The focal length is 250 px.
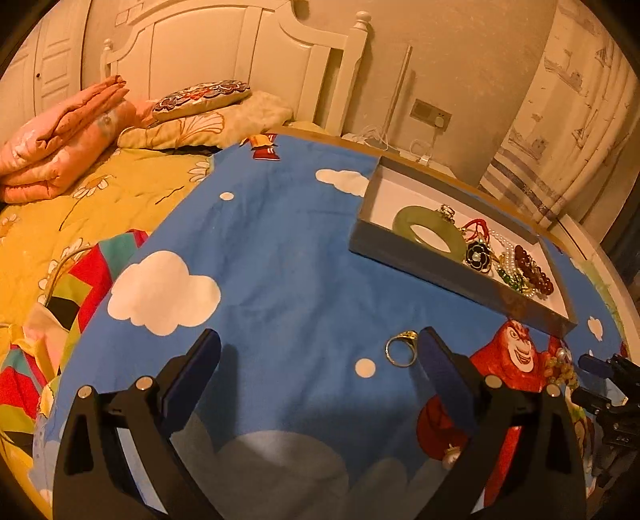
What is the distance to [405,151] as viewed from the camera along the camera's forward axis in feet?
3.12

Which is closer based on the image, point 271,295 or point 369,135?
point 271,295

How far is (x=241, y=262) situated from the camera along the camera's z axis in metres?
0.17

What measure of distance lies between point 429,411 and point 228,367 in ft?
0.39

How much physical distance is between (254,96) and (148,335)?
95.5cm

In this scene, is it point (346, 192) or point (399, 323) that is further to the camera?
point (346, 192)

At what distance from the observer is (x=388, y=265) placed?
194 millimetres

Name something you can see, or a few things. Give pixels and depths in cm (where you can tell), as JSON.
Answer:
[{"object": "yellow-green stone", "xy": [562, 375]}, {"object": "pale green jade bangle", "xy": [430, 230]}, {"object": "black-and-gold flower brooch", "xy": [477, 252], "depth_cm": 20.6}, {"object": "blue cartoon-print cloth", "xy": [280, 260], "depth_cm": 17.5}]

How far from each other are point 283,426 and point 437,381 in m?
0.08

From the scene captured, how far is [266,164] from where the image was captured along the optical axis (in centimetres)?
26.6

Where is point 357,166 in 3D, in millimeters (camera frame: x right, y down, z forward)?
(52, -131, 315)

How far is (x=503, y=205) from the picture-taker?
419mm

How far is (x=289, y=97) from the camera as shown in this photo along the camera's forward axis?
2.849 feet

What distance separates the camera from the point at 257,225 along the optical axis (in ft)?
0.64

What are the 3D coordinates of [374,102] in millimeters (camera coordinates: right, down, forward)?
(233, -674, 862)

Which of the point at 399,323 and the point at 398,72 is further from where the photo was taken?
the point at 398,72

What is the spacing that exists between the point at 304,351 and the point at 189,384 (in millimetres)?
71

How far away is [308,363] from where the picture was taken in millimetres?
129
